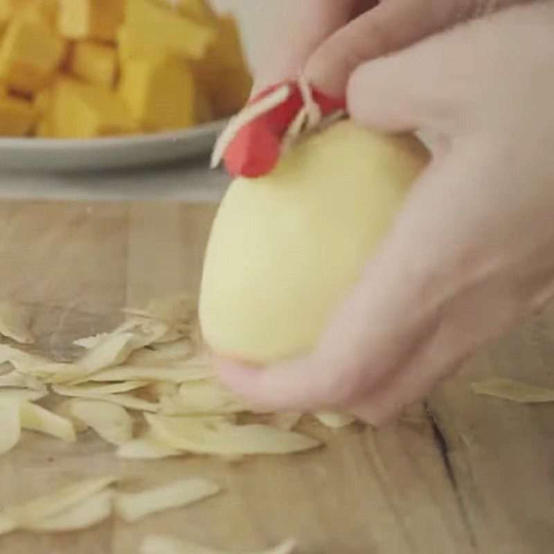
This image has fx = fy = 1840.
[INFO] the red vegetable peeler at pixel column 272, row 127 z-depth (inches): 24
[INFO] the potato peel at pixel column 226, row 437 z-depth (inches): 27
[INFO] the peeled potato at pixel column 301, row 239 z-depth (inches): 24
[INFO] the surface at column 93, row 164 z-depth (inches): 37
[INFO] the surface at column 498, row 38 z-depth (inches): 22
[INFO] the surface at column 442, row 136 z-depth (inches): 22
